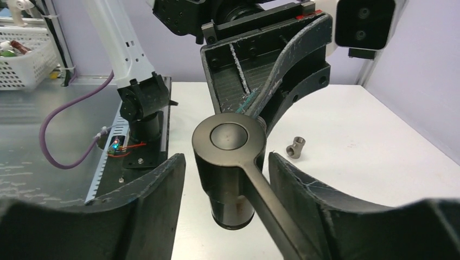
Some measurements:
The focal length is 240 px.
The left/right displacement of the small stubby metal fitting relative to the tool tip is 144 mm to the right.
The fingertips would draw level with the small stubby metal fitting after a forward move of 209 mm.
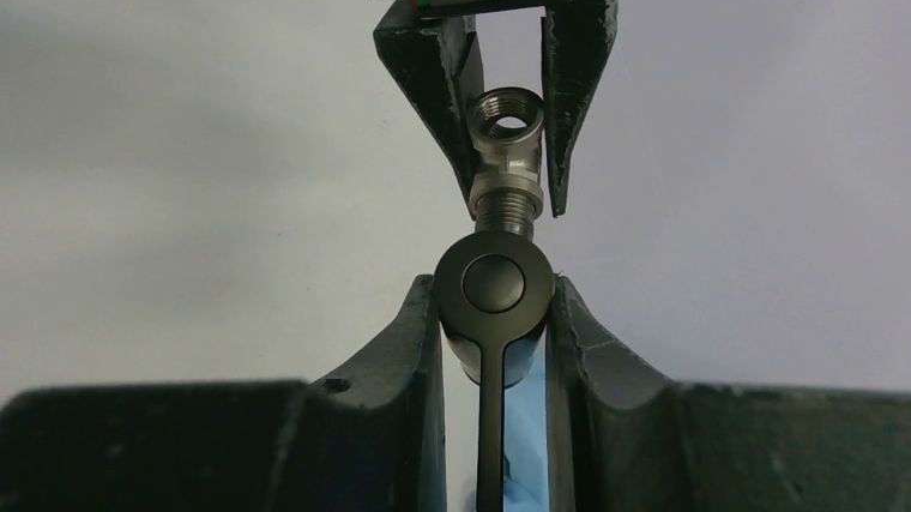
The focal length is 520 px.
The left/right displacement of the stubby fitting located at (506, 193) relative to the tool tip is 2 mm to the right.
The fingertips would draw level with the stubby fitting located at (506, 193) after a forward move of 34 mm.
